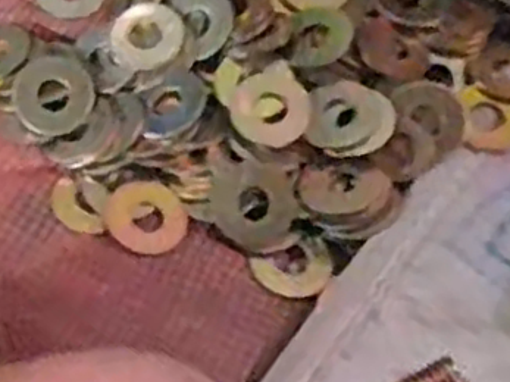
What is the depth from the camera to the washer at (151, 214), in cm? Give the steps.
Edges: (102, 217), (189, 217)
Real span across the line of sight ≈ 2.7 cm
Span in the image = 189 - 102 = 87 px
Focal length ≈ 920 px
Depth = focal length · real span / span in the image = 920 · 2.7 / 87 = 28.6 cm
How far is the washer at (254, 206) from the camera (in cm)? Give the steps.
Edges: (254, 158), (254, 255)
Real span across the line of sight ≈ 2.9 cm
Span in the image = 255 - 158 = 97 px
Depth = focal length · real span / span in the image = 920 · 2.9 / 97 = 27.5 cm
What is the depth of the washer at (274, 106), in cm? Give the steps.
Edges: (275, 63), (275, 149)
Real span across the line of sight ≈ 2.7 cm
Span in the image = 149 - 63 = 86 px
Depth = focal length · real span / span in the image = 920 · 2.7 / 86 = 28.9 cm
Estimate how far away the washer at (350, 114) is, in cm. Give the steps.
Edges: (309, 122), (396, 122)
Real span across the line of sight ≈ 2.7 cm
Span in the image = 396 - 309 = 87 px
Depth = focal length · real span / span in the image = 920 · 2.7 / 87 = 28.6 cm
